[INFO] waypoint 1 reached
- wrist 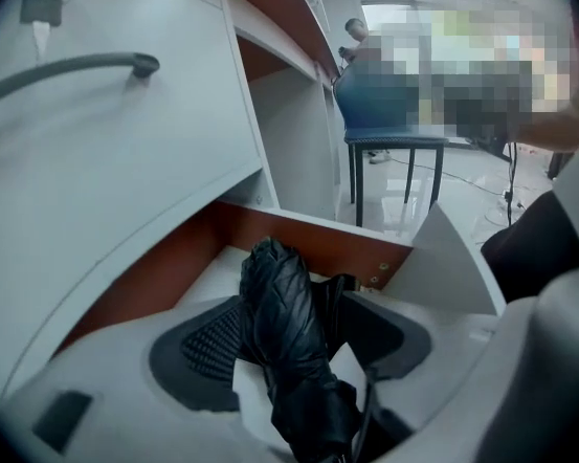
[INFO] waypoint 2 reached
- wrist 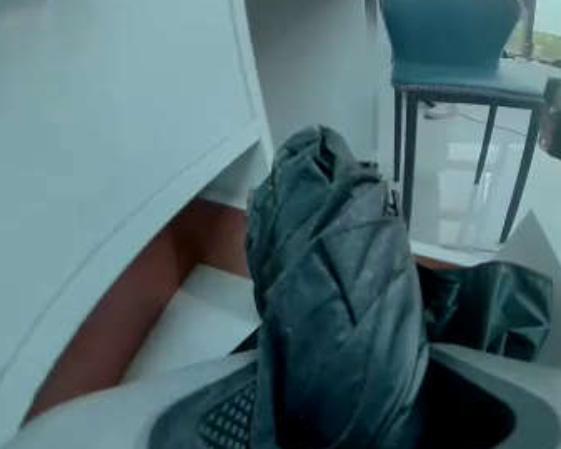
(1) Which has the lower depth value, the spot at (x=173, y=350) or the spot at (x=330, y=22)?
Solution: the spot at (x=173, y=350)
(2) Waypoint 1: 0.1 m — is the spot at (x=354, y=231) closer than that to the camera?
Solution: no
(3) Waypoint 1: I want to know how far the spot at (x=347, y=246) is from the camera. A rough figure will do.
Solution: 0.18 m
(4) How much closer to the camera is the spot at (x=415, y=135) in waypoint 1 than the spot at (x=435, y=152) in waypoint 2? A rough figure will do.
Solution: 0.69 m
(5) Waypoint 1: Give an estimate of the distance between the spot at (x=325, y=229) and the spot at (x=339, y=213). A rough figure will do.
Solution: 0.81 m
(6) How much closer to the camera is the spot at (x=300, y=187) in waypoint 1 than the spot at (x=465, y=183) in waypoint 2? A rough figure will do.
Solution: 0.18 m
